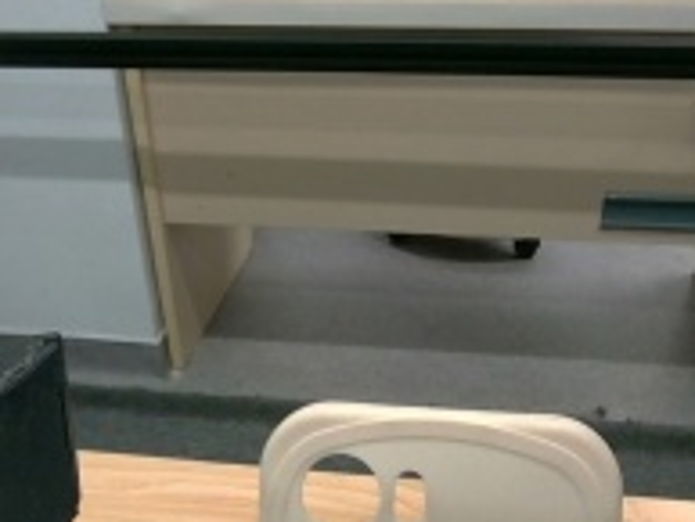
* **far object point (495, 383) vs point (516, 99):** point (495, 383)
* **point (99, 408) to point (279, 102) straight line:** 69 cm
* **point (138, 138) observed depth:** 139 cm
* **point (99, 408) camera depth:** 151 cm
* **point (430, 160) depth value:** 134 cm
